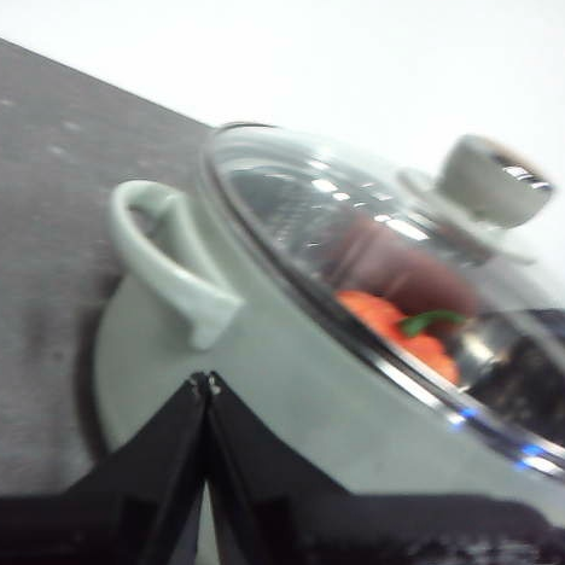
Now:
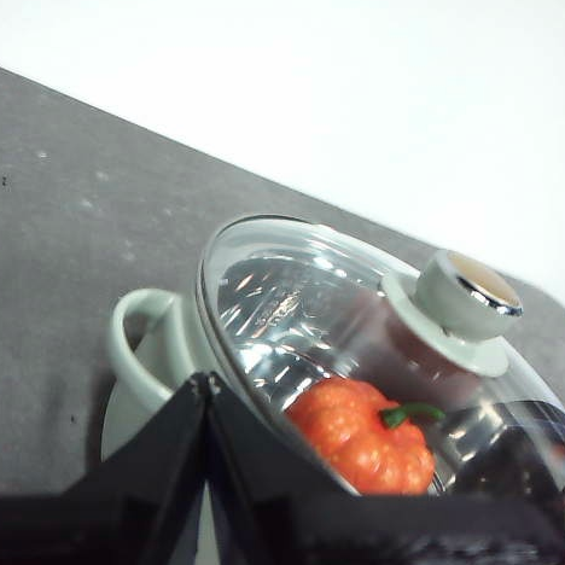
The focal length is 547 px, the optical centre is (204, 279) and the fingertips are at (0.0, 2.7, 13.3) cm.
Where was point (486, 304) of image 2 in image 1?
[521, 180]
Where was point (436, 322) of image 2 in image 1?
[465, 208]
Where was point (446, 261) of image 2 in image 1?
[472, 143]
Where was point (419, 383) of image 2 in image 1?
[440, 285]
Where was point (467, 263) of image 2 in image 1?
[493, 147]
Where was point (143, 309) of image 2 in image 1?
[144, 201]
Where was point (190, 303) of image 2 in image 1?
[196, 197]
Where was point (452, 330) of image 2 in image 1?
[482, 214]
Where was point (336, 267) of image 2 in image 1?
[336, 188]
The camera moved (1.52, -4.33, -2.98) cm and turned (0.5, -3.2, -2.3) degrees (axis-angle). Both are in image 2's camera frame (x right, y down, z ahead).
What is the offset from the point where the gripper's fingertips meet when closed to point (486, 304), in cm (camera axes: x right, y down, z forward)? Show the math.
Same point in image 1: (521, 180)
Lens distortion: small
Without the rotation = (521, 180) rotated by (-0.5, 3.2, 2.3) degrees = (567, 195)
Shift in y = 195 - 304 = -109 px
Pixels from centre = 195 - 279 = -84 px
Depth = (focal length * move down - pixels from centre * move ahead) / shift = (547 * (-4.33) - (-84) * (-2.98)) / (-109) = (-2368.51 - 250.32) / (-109) = -2618.83 / (-109) = 24.0 cm
Right of the camera = (x - centre x) * depth / focal length = (486 - 204) * 24.0 / 547 = 12.4 cm
Down from the camera = (y - centre y) * depth / focal length = (304 - 279) * 24.0 / 547 = 1.1 cm
From the fingertips = (right, down, depth) - fingertips = (12.4, 1.1, 24.0) - (0.0, 2.7, 13.3) = (12.4, -1.6, 10.7) cm
Between the fingers? no
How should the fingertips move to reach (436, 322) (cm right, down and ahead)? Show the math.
Same point in image 1: (465, 208)
Lens distortion: small
Without the rotation = (465, 208) rotated by (-0.5, 3.2, 2.3) degrees = (506, 222)
Shift in y = 222 - 322 = -100 px
Pixels from centre = 222 - 279 = -57 px
Depth = (focal length * move down - pixels from centre * move ahead) / shift = (547 * (-4.33) - (-57) * (-2.98)) / (-100) = (-2368.51 - 169.86) / (-100) = -2538.37 / (-100) = 25.4 cm
Right of the camera = (x - centre x) * depth / focal length = (436 - 204) * 25.4 / 547 = 10.8 cm
Down from the camera = (y - centre y) * depth / focal length = (322 - 279) * 25.4 / 547 = 2.0 cm
From the fingertips = (right, down, depth) - fingertips = (10.8, 2.0, 25.4) - (0.0, 2.7, 13.3) = (10.8, -0.7, 12.1) cm
Between the fingers? no
